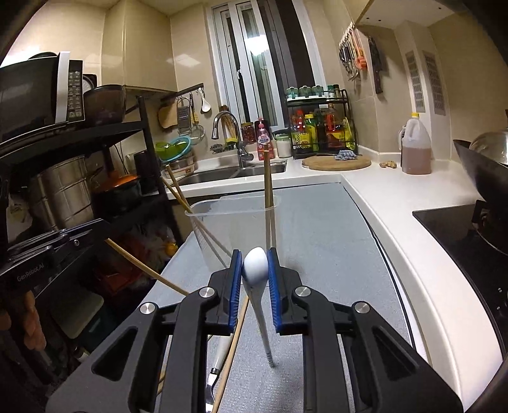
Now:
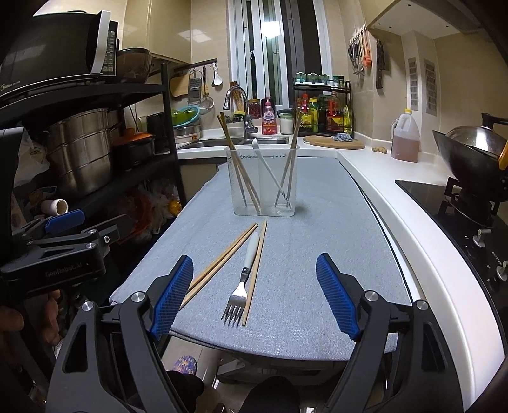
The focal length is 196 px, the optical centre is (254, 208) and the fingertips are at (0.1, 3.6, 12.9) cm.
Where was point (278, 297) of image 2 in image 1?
[251, 405]
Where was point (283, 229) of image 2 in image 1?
[268, 307]
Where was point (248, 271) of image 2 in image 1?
[217, 371]
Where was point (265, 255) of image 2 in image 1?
[241, 348]
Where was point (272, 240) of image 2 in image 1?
[253, 324]
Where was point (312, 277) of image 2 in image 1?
[296, 381]
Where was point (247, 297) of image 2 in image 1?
[214, 403]
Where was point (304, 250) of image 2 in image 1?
[291, 341]
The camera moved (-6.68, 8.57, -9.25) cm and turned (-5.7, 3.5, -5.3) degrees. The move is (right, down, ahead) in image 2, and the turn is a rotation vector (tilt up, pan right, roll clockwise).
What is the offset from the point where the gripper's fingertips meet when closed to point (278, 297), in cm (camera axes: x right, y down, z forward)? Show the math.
Same point in image 1: (251, 405)
Lens distortion: too large to triangulate
Depth by eye ≈ 24.8 cm
Right of the camera ≈ 3.4 cm
Down from the camera ≈ 12.3 cm
Offset = (right, down, depth) − fingertips = (3.4, 12.3, 24.8) − (0.1, 3.6, 12.9) = (3.3, 8.7, 11.9) cm
Between the fingers? no
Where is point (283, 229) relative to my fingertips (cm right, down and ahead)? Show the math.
Same point in image 1: (268, 307)
Lens distortion: too large to triangulate
Depth by eye ≈ 39.0 cm
Right of the camera ≈ 5.8 cm
Down from the camera ≈ 4.4 cm
Offset = (right, down, depth) − fingertips = (5.8, 4.4, 39.0) − (0.1, 3.6, 12.9) = (5.7, 0.8, 26.1) cm
Between the fingers? no
